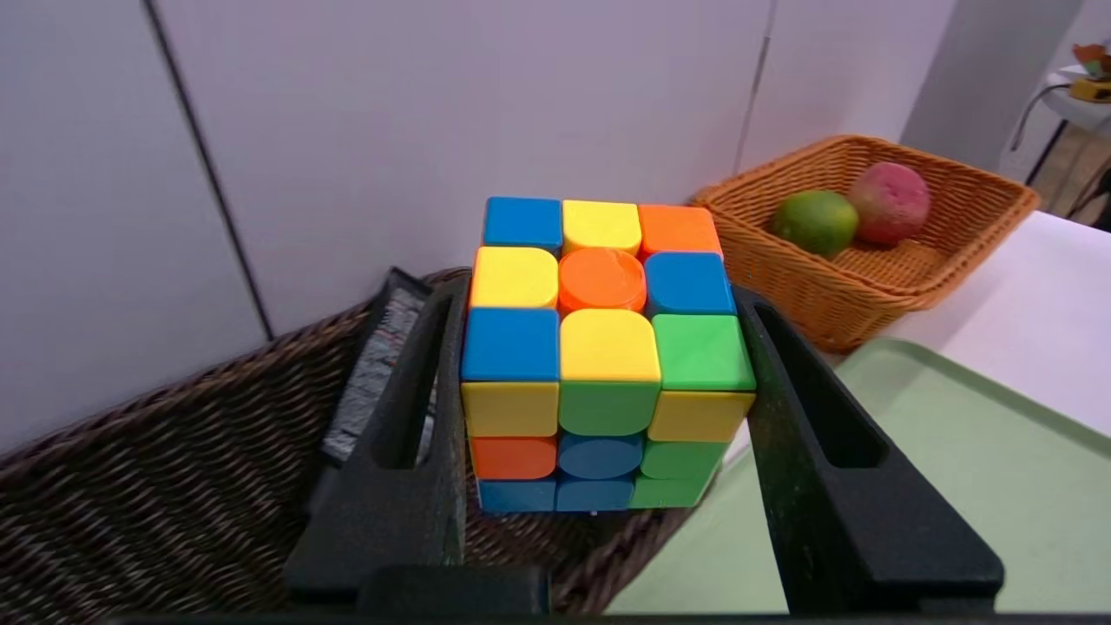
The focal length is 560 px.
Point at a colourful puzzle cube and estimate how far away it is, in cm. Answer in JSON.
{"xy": [611, 393], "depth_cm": 11.3}
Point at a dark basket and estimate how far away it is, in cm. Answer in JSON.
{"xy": [152, 497], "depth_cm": 25.6}
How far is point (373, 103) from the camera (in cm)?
25.8
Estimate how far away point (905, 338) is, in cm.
46.1
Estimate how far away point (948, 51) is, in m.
0.84
